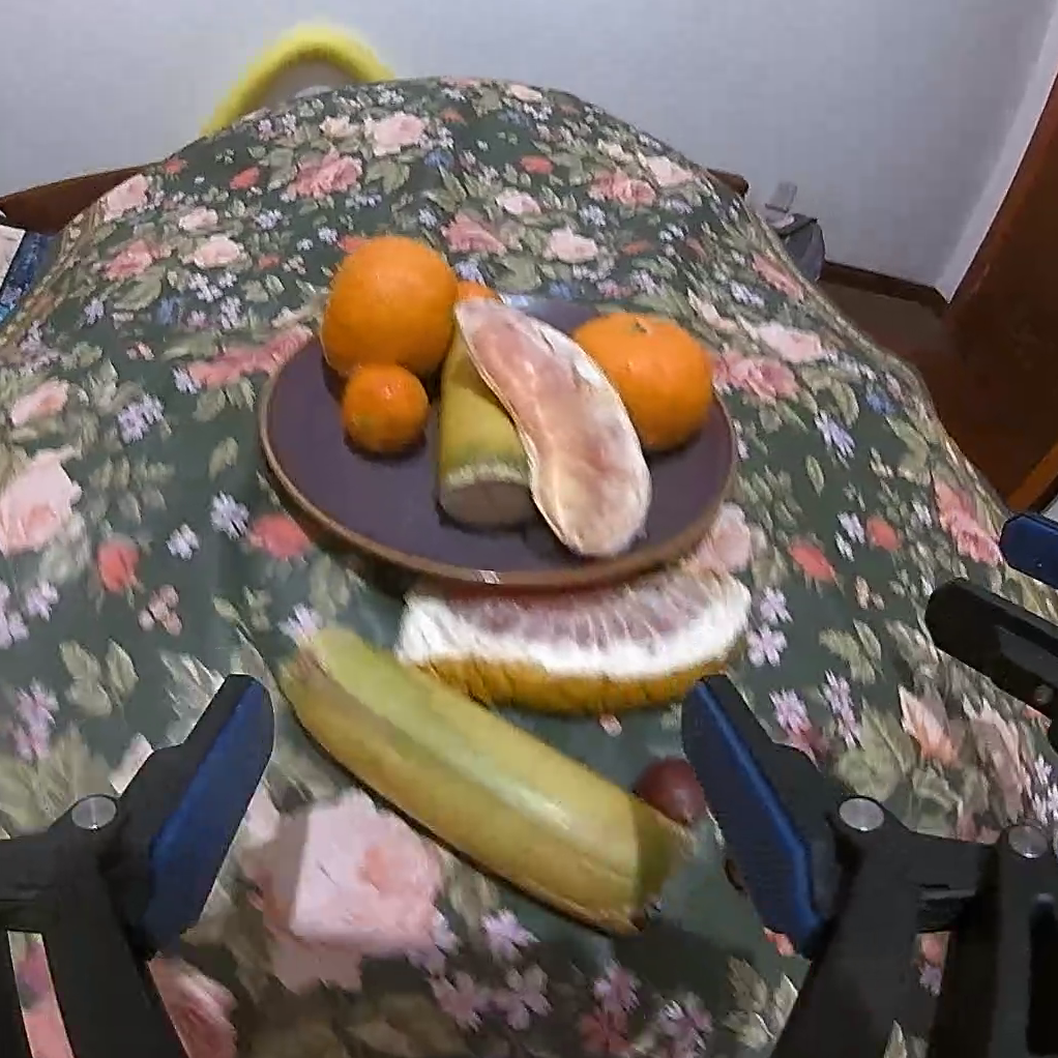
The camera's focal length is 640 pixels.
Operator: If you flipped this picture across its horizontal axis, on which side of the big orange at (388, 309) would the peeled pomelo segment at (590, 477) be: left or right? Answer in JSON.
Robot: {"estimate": "right"}
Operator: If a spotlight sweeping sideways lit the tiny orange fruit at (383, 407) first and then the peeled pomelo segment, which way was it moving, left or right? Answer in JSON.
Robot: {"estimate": "right"}
